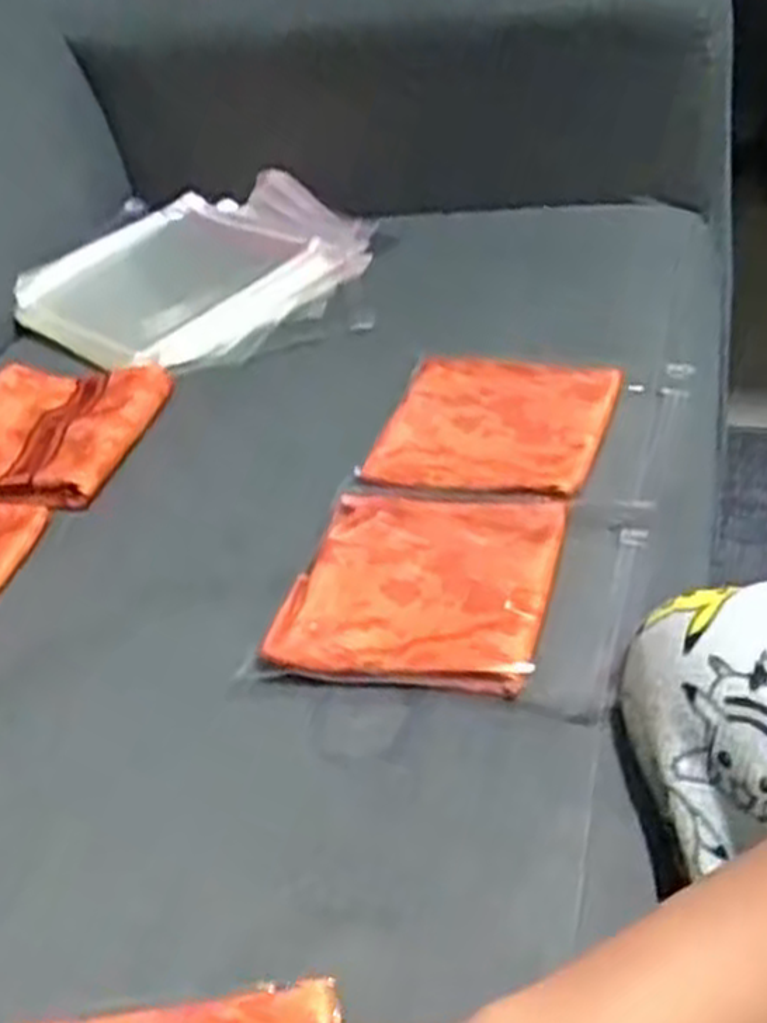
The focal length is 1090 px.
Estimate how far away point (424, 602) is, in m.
0.510
